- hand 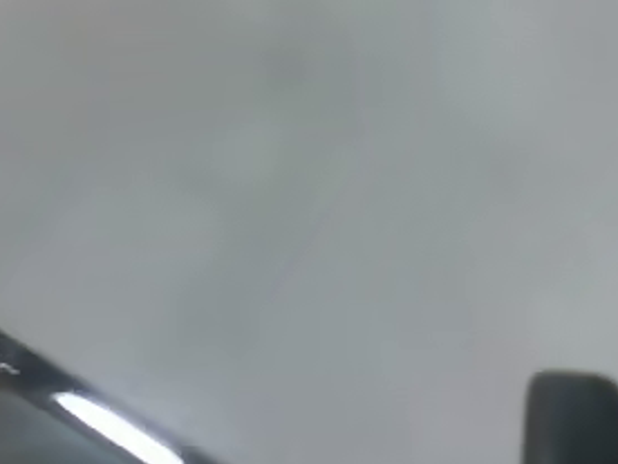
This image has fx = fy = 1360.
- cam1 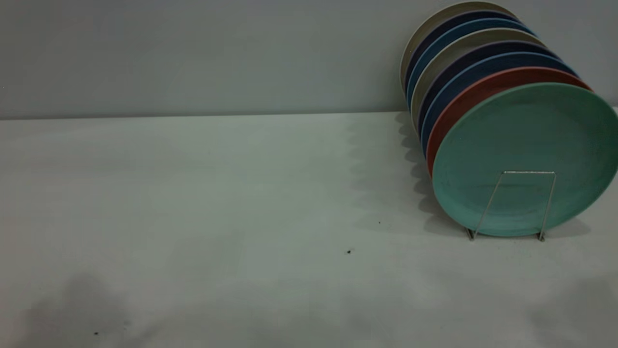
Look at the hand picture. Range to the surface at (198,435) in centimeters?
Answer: 51.4 cm
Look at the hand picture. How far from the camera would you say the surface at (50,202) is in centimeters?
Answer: 53.2 cm
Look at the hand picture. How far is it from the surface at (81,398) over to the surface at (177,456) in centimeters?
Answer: 4.4 cm
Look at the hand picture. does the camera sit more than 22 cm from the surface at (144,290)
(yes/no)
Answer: yes
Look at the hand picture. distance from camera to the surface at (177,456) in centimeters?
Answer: 51.5 cm
